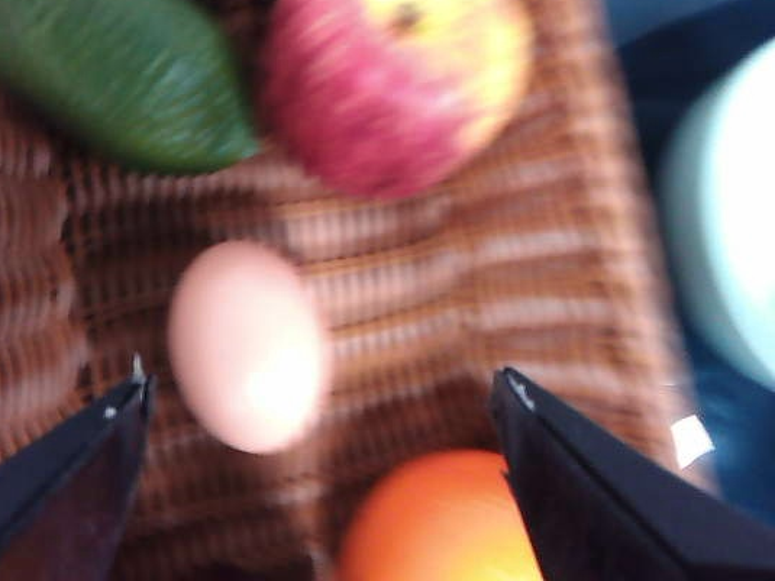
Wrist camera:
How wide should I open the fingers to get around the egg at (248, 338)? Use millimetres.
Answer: 43
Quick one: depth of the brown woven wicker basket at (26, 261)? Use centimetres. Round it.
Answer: 18
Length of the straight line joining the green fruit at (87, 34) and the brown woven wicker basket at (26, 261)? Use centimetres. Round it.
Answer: 7
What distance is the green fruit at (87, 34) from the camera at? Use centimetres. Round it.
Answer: 16
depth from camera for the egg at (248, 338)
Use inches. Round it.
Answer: 7
